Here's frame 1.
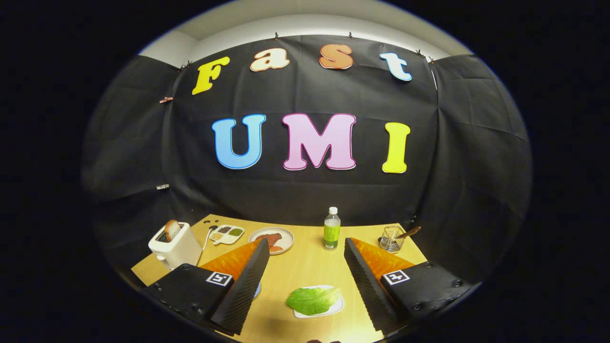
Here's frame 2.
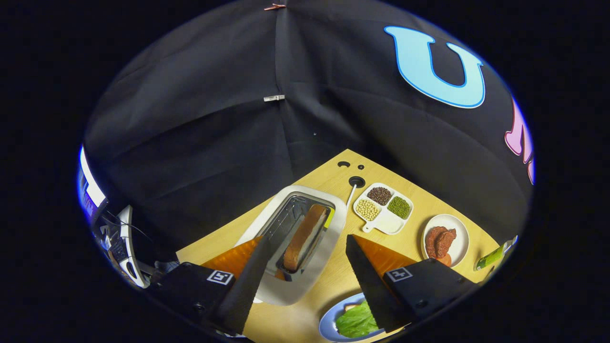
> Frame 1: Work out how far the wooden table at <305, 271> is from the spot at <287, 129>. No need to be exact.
72 cm.
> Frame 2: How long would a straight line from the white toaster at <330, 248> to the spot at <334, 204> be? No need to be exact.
8 cm.
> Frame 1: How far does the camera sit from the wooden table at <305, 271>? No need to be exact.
44 cm.
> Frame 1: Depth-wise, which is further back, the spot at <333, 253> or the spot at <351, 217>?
The spot at <351, 217>.
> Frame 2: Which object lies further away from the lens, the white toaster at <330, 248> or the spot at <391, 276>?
The white toaster at <330, 248>.
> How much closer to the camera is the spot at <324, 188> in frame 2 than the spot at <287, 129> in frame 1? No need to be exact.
27 cm.
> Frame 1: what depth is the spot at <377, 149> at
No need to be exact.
77 cm.
